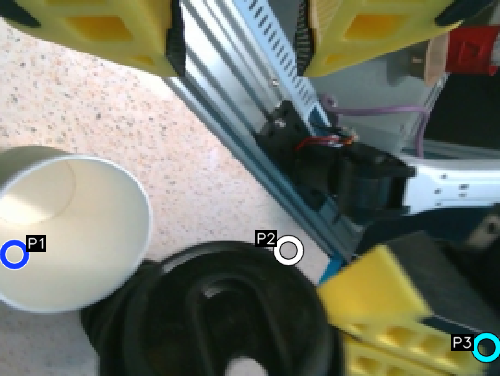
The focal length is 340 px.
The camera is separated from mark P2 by 20.9 inches.
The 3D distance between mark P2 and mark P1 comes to 15.4 inches.
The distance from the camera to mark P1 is 8.1 inches.
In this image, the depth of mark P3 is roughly 4.7 inches.
